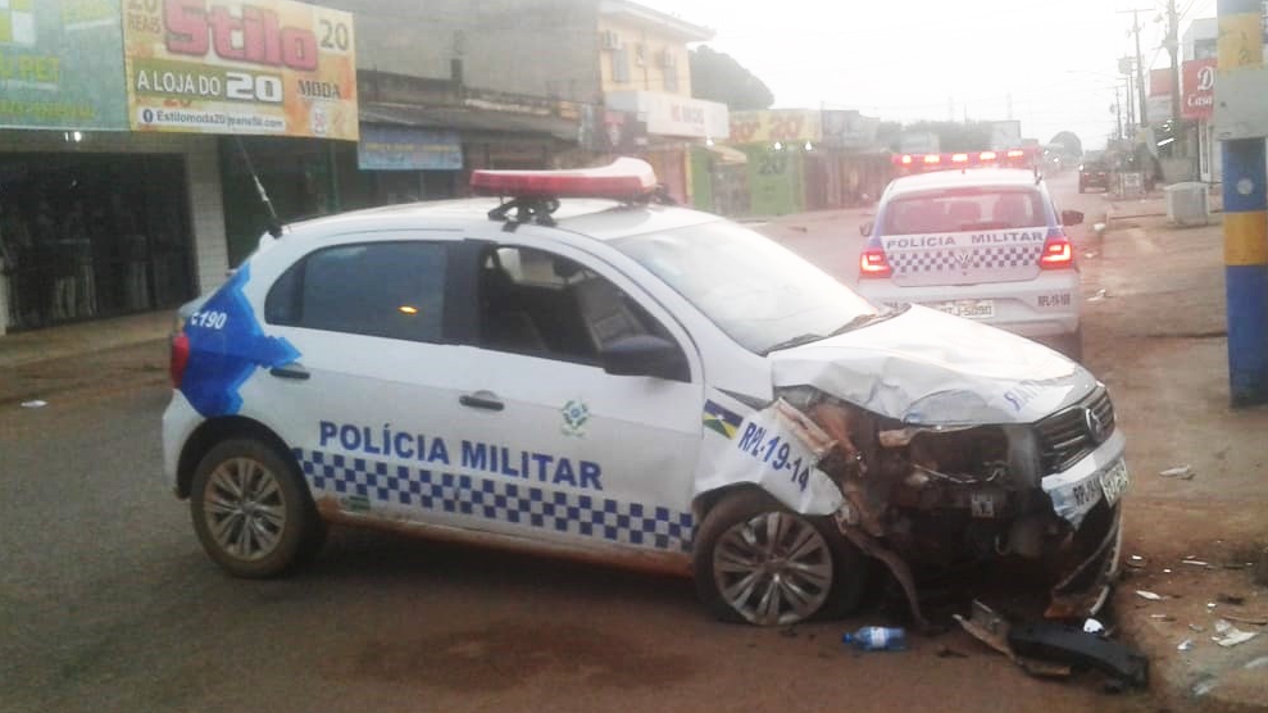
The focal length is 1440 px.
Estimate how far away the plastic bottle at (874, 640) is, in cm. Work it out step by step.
Edge pixels: (843, 638), (906, 638)
Actual size ≈ 23.7 cm
Apparent size = 906 − 843 = 63 px
Depth = focal length × actual size / apparent size = 1440 × 23.7 / 63 = 541.7 cm
